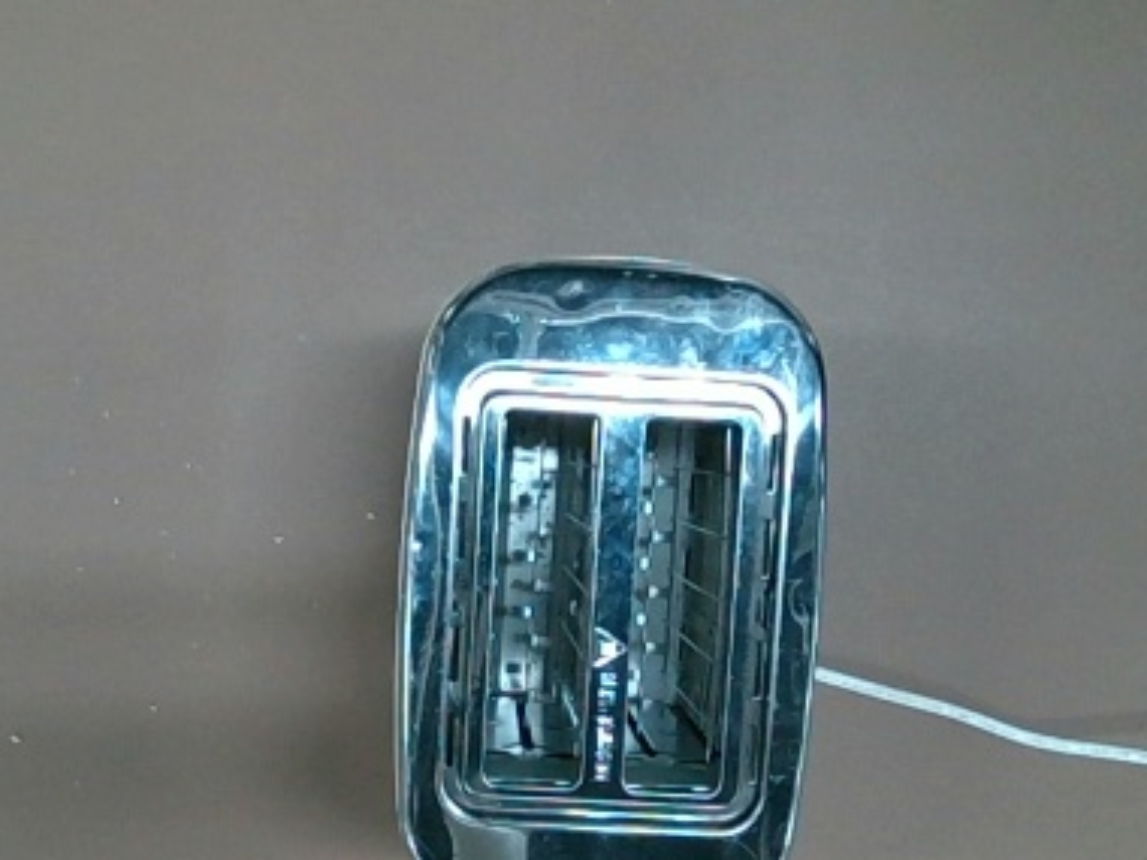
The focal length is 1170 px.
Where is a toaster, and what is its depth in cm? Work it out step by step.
Position in the image: (620, 589)
Edge pixels: (403, 584), (816, 605)
Apparent size = sqrt((816 - 403)^2 + (605 - 584)^2) = 414 px
Real size: about 15.4 cm
Depth = focal length * real size / apparent size = 1170 * 15.4 / 414 = 43.5 cm
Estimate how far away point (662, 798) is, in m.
0.442
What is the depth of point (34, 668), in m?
0.607
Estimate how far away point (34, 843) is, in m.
0.612
